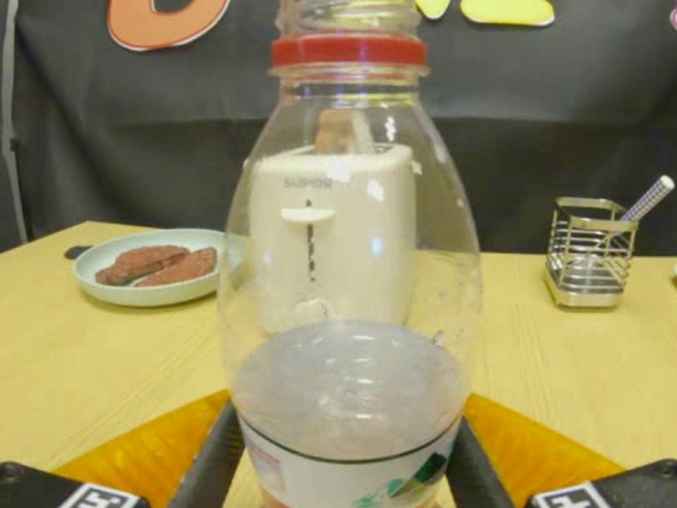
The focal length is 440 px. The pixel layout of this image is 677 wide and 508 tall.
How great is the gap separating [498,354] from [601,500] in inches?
10.29

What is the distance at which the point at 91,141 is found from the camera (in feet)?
2.45

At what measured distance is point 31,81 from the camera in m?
0.76

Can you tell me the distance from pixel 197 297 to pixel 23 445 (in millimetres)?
244

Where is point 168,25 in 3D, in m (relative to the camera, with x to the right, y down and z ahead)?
(-0.307, -0.464, 0.653)

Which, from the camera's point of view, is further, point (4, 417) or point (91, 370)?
point (91, 370)

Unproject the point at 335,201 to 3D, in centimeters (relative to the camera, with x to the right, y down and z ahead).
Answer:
(-0.1, -1.2, 8.7)

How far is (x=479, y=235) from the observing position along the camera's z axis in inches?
24.12

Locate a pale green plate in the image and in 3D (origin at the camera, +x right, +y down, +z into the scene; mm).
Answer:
[152, 266], at (-219, 19, 491)

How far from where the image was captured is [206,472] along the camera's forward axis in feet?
0.32

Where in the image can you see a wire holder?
(591, 251)

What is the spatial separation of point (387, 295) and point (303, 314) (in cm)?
1.8

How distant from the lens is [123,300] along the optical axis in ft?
1.30

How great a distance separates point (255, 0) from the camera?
0.60 metres

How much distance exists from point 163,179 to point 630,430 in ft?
2.48

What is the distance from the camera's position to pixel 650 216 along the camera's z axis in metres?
0.55

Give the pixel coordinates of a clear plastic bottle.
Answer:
(347, 260)

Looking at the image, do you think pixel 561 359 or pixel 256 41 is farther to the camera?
pixel 256 41

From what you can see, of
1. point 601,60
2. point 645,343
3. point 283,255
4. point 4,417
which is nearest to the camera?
point 283,255

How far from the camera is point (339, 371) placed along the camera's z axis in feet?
0.31
